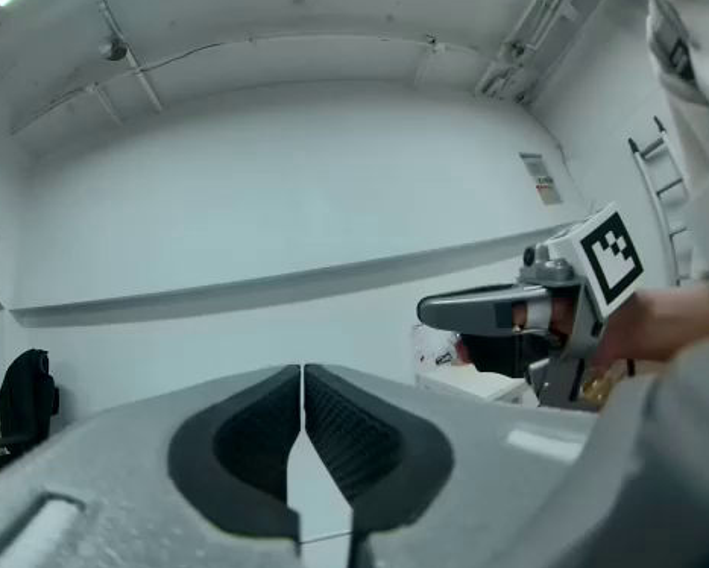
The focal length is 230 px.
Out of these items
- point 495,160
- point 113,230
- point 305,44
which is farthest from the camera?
point 495,160

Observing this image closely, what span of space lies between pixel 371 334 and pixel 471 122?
2057 mm

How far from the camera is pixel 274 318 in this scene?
132.3 cm

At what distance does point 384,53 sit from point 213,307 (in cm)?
239.8

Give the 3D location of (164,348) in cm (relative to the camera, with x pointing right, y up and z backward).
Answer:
(-118.1, -45.7, -113.9)

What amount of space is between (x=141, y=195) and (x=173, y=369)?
1228 millimetres

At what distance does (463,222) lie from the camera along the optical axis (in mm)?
1529

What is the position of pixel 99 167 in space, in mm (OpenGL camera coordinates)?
(-2030, 916, -986)

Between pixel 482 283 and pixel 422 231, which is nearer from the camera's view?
pixel 422 231

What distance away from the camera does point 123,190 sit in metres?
1.03

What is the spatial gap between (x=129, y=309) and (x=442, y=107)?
3035 mm

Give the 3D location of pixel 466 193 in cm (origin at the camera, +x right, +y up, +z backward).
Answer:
(84.7, 63.7, -158.3)

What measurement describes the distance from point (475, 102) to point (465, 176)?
1.12 metres

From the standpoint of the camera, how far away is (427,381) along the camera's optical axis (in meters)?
1.34

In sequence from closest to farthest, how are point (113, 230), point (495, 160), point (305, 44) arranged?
point (113, 230)
point (305, 44)
point (495, 160)

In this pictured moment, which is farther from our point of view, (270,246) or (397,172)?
(397,172)

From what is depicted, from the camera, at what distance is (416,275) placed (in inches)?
61.38

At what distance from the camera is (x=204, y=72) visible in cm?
108.1

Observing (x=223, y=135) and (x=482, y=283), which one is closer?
(x=223, y=135)

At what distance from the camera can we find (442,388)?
115.8 cm

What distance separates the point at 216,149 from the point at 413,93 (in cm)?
178.0

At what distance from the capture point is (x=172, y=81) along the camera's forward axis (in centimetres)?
102.1

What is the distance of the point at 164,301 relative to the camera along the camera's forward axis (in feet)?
3.86
